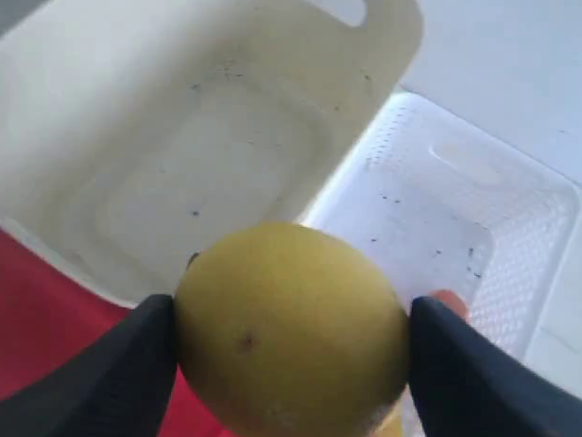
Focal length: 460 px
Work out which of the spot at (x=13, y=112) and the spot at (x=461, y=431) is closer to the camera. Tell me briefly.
I'd say the spot at (x=461, y=431).
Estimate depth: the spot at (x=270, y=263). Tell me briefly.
Roughly 10.8 cm.
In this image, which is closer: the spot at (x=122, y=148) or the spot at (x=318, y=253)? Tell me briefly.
The spot at (x=318, y=253) sits closer.
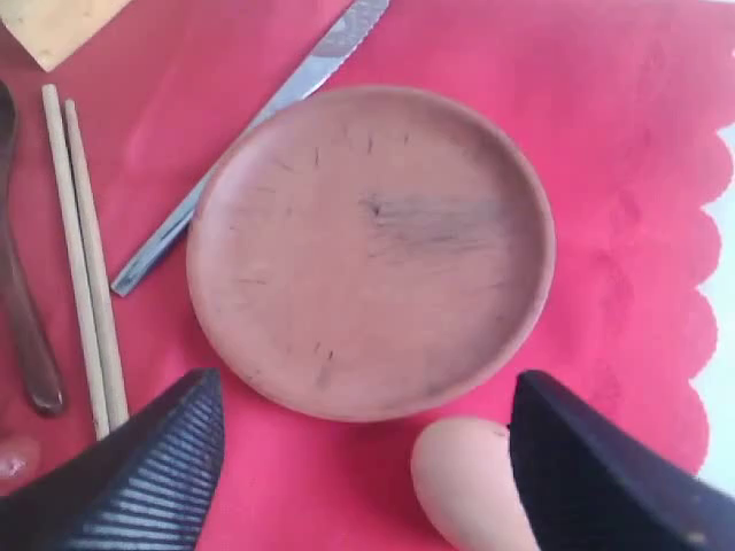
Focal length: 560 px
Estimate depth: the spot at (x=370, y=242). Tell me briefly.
Roughly 24.2 cm.
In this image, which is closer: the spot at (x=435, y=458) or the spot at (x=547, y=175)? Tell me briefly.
The spot at (x=435, y=458) sits closer.
